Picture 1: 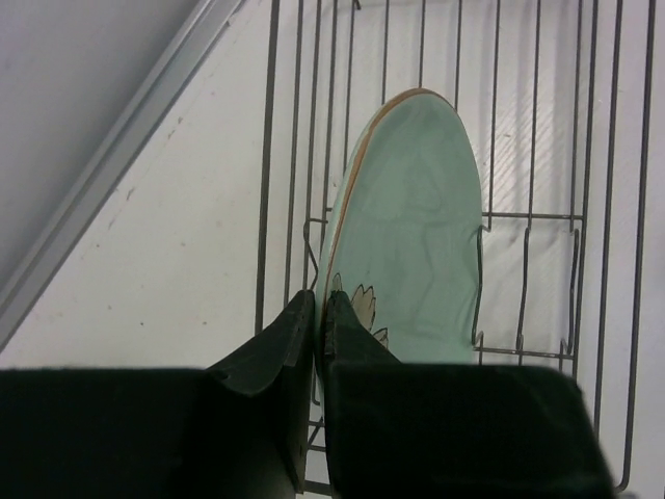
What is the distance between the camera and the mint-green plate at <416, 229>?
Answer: About 21.4 centimetres.
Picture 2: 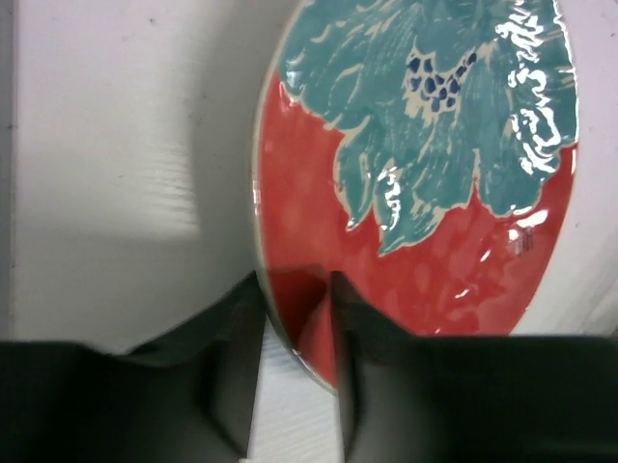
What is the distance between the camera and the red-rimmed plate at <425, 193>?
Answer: About 17.3 centimetres.
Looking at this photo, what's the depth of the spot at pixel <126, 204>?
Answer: About 12.0 centimetres.
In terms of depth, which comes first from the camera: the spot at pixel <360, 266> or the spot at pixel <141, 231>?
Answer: The spot at pixel <141, 231>.
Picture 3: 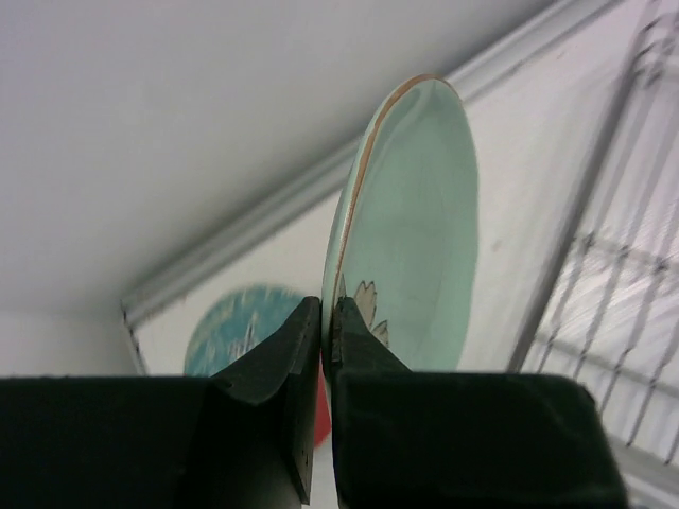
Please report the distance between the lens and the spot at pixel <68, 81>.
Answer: About 32.4 centimetres.
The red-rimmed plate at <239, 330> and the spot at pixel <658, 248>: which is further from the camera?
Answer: The red-rimmed plate at <239, 330>.
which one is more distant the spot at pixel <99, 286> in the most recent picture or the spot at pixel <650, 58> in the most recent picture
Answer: The spot at pixel <99, 286> in the most recent picture.
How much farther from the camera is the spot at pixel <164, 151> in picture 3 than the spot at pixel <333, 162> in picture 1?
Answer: 6.1 centimetres.
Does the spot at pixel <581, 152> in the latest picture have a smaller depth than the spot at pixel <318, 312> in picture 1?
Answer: No.
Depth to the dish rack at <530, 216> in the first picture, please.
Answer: About 33.3 centimetres.
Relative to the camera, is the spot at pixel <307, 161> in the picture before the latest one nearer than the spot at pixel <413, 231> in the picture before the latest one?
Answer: Yes.
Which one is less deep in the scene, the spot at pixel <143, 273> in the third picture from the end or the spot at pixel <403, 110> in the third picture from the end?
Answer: The spot at pixel <403, 110> in the third picture from the end.
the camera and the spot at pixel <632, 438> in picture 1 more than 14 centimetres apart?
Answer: Yes.
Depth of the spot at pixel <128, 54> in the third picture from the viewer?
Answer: About 33.0 centimetres.
